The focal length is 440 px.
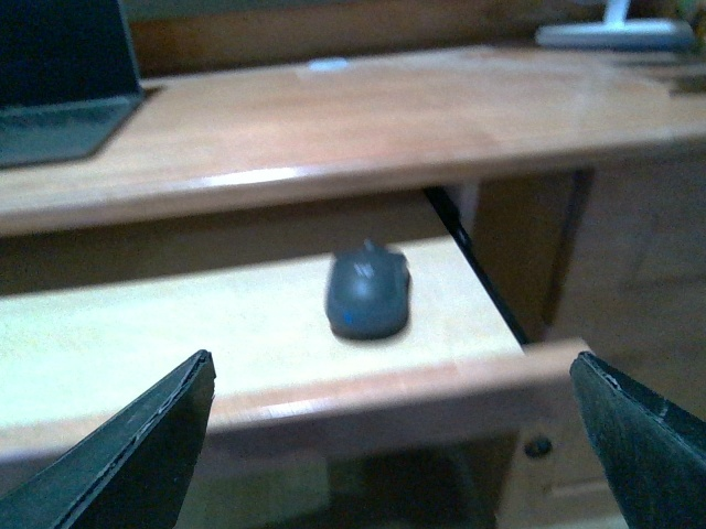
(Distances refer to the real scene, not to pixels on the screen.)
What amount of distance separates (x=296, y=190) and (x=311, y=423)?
191 millimetres

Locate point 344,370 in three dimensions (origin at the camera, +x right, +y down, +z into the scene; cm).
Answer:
(-0.5, 6.2, 26.9)

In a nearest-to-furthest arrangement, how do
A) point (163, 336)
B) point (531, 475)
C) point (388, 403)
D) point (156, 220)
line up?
point (388, 403)
point (163, 336)
point (156, 220)
point (531, 475)

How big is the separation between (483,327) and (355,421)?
0.116 m

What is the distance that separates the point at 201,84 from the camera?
620mm

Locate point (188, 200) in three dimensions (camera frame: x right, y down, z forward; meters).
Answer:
(-0.128, -0.054, 0.338)

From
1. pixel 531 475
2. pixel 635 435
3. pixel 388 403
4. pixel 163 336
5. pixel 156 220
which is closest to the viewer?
pixel 635 435

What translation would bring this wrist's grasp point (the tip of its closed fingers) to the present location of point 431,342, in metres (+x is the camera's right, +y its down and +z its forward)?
(0.043, 0.025, 0.185)

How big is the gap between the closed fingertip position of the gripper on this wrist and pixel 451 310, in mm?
218

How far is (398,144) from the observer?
384 millimetres

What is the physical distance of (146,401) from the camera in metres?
0.080

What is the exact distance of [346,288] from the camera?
288mm

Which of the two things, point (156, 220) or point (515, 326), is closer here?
point (515, 326)

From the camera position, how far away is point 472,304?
31.3 centimetres

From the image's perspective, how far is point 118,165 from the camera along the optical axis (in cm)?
38.5

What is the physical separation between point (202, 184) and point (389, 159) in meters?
0.150

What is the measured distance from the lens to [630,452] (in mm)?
82

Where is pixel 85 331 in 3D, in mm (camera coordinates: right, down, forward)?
(-197, 45, 320)

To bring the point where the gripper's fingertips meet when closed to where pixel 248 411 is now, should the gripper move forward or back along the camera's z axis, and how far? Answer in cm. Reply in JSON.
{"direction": "forward", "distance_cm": 11.7}

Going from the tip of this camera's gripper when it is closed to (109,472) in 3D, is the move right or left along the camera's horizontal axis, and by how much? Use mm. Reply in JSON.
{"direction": "left", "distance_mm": 44}

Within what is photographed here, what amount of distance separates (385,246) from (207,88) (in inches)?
15.37

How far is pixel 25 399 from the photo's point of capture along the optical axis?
26.9 centimetres

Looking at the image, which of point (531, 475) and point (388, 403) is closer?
point (388, 403)

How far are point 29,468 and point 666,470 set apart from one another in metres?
0.262

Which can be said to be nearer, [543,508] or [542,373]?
[542,373]

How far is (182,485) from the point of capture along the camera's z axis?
87 mm

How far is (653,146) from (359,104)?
290mm
